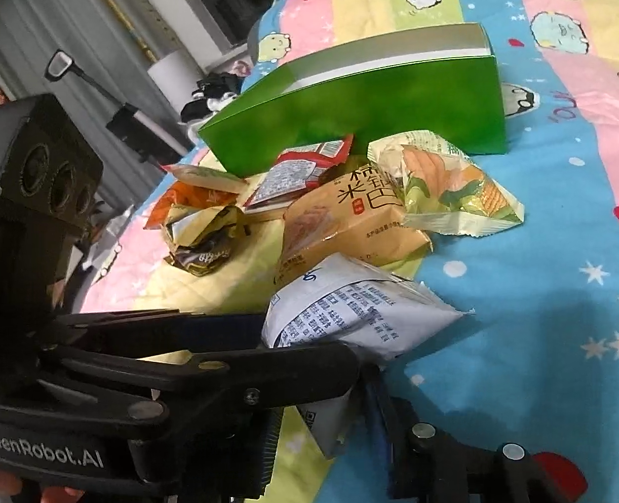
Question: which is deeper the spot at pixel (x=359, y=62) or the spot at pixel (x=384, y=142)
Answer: The spot at pixel (x=359, y=62).

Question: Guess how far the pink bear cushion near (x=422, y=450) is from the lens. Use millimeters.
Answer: No pink bear cushion visible.

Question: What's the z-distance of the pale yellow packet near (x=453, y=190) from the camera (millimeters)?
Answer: 139mm.

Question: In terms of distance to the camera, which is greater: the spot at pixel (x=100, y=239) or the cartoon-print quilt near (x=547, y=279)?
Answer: The spot at pixel (x=100, y=239).

